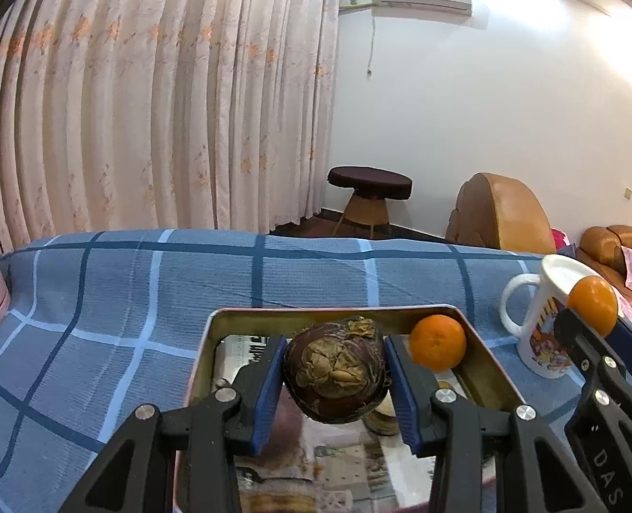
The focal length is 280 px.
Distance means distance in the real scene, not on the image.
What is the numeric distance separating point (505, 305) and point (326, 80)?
7.614 ft

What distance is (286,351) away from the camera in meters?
0.108

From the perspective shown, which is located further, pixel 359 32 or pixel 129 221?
pixel 359 32

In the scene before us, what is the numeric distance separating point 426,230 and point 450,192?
41.9 centimetres

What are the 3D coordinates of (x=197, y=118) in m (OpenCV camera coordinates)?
(-0.547, -0.634, 1.084)

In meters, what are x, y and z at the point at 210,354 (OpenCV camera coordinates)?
(-0.077, 0.070, 0.183)

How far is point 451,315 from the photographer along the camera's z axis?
21.5 centimetres

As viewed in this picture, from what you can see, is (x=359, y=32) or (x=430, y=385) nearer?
(x=430, y=385)

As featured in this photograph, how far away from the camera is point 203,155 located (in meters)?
1.190

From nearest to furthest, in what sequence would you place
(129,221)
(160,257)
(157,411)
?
(157,411) → (160,257) → (129,221)

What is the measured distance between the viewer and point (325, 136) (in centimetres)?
225.0

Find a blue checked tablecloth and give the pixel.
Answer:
[102, 321]

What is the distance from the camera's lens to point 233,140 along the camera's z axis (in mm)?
1368

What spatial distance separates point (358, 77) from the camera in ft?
6.781

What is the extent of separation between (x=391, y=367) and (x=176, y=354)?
18.9cm

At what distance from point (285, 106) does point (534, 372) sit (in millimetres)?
2006

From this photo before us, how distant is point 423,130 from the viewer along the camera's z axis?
2.052m

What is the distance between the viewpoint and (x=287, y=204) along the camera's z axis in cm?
214.9
